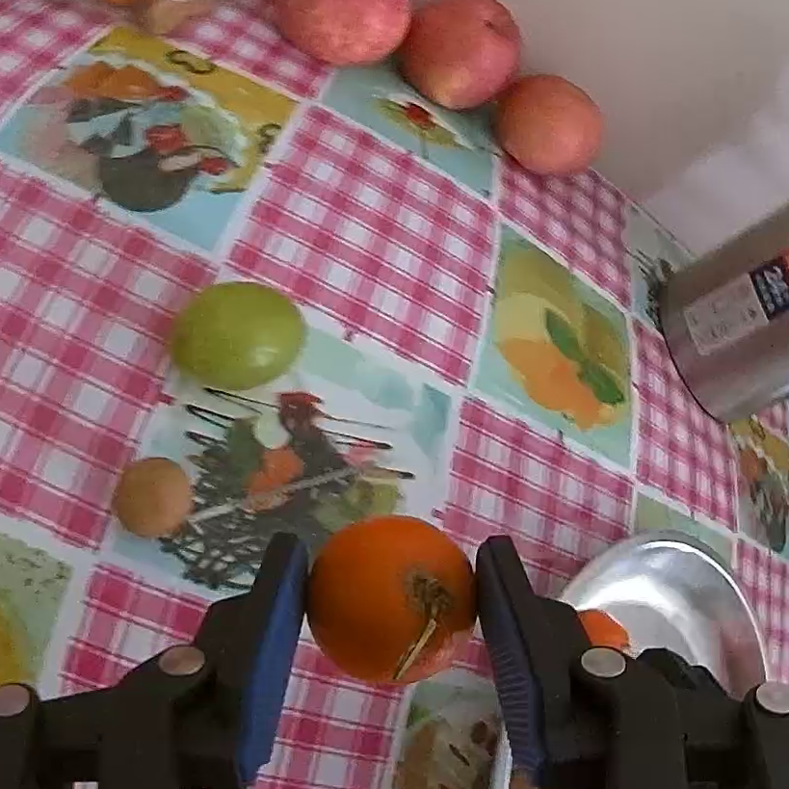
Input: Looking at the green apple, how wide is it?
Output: Roughly 2 inches.
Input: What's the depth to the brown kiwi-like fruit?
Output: Roughly 7 inches.
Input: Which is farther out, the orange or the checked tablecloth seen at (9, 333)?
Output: The checked tablecloth.
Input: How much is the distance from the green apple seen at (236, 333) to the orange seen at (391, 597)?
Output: Roughly 5 inches.
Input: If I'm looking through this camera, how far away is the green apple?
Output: Roughly 8 inches.
